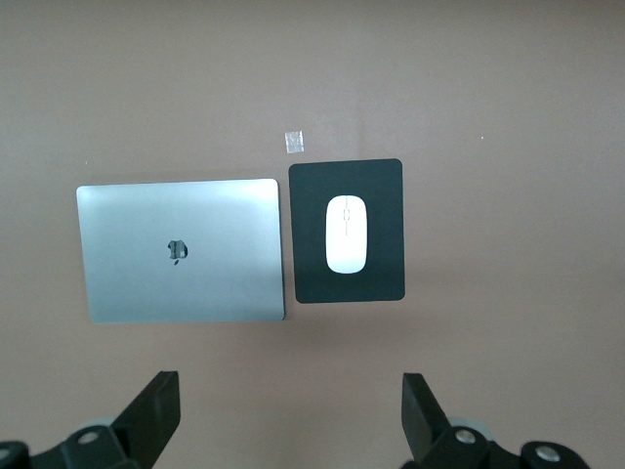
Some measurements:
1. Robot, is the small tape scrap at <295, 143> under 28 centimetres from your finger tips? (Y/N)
N.
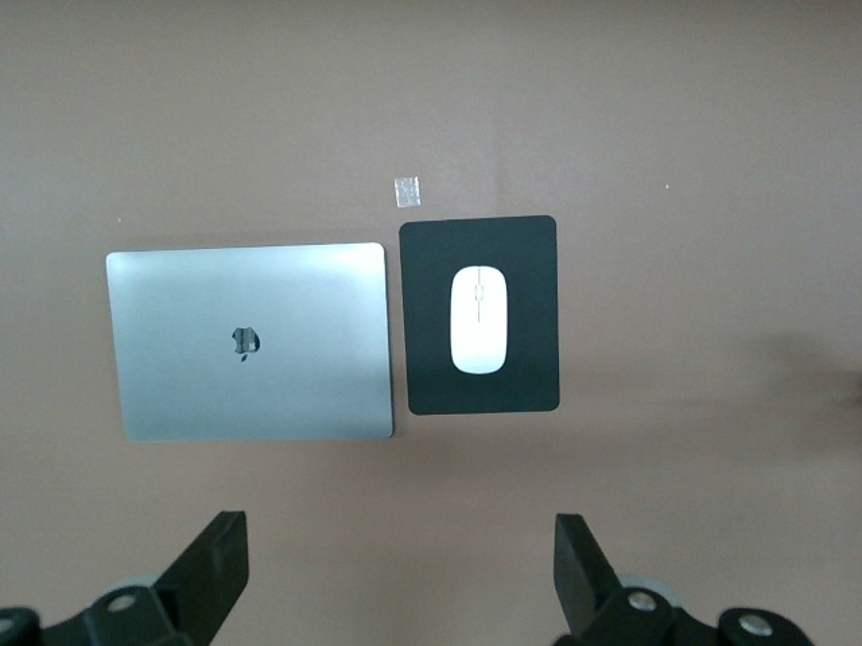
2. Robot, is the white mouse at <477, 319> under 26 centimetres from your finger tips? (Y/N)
N.
